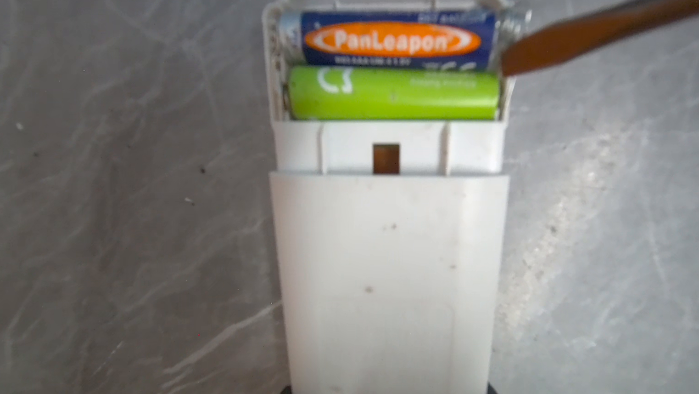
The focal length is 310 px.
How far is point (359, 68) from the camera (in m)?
0.065
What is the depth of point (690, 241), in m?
0.080
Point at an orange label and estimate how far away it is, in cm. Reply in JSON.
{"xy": [360, 37], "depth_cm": 6.2}
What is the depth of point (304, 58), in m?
0.066
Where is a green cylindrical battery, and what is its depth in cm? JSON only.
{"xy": [330, 93], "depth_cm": 6.4}
